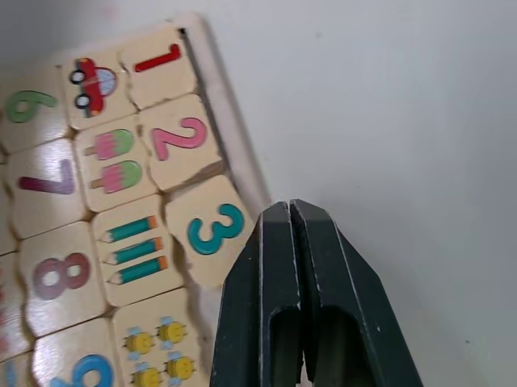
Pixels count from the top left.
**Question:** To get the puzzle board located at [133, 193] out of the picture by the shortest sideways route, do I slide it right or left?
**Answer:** Left.

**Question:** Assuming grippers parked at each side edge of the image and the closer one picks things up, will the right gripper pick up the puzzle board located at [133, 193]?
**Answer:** No.

